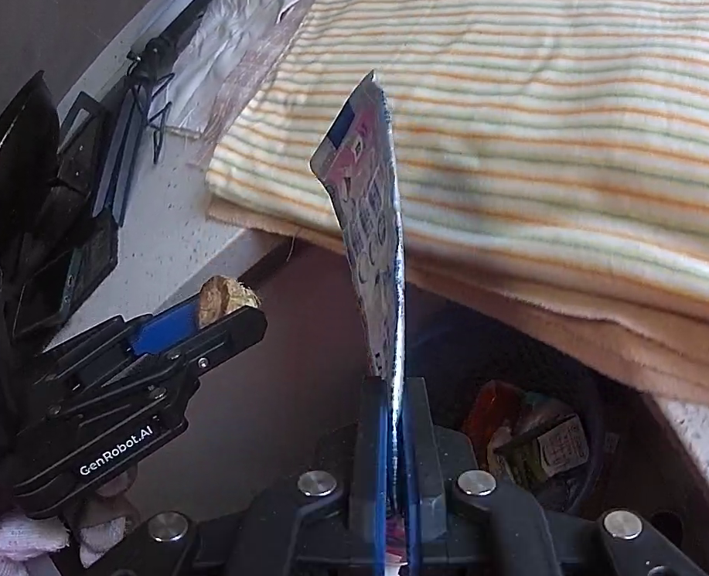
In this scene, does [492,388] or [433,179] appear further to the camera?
[492,388]

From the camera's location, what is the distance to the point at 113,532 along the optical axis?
184 millimetres

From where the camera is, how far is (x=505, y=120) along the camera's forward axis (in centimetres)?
21.1

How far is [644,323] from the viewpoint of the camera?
0.496 ft

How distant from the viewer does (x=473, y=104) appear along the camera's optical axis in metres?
0.226

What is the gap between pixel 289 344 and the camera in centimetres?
46.4

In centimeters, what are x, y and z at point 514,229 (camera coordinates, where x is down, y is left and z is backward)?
(-2.5, -6.9, -19.7)

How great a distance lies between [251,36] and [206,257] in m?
0.249

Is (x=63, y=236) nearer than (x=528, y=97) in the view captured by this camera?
No

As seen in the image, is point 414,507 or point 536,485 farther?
point 536,485

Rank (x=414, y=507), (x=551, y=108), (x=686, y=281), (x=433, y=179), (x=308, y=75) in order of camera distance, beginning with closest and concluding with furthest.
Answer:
(x=414, y=507) → (x=686, y=281) → (x=551, y=108) → (x=433, y=179) → (x=308, y=75)

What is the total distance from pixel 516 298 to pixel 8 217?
523 mm

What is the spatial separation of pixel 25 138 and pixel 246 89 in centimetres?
27.5

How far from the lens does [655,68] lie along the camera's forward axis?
0.549 ft

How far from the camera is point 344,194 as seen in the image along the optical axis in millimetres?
171

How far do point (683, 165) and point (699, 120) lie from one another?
0.079 feet

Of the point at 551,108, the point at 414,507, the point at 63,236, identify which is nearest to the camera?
the point at 414,507

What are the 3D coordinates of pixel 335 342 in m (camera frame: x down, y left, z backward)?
(0.056, 0.019, -0.492)

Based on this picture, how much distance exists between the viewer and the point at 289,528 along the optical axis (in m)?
0.069

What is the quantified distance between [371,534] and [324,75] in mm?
297

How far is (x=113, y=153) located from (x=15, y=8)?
1.466 ft

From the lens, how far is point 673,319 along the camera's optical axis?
145mm

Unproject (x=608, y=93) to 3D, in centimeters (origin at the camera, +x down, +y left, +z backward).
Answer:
(-8.7, -11.4, -17.9)
